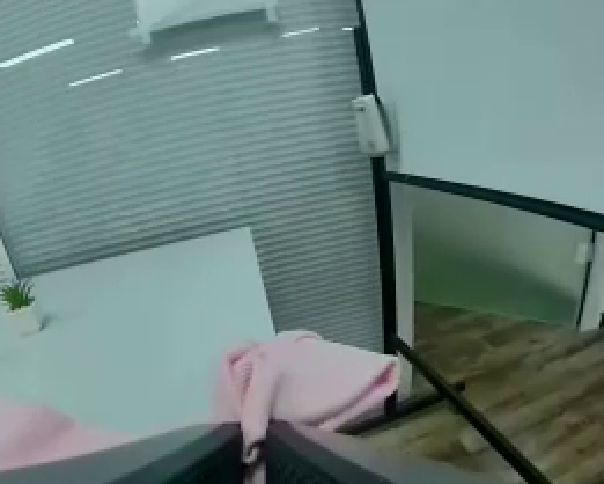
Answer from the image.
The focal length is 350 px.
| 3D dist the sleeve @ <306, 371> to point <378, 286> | 37.9 inches |
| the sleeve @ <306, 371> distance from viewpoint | 4.6 inches |
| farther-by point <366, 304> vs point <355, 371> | 36.9 inches |
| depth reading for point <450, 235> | 46.2 inches |
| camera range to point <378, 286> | 41.2 inches |
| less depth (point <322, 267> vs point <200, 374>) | Point <200, 374> |
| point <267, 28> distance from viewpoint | 30.7 inches |
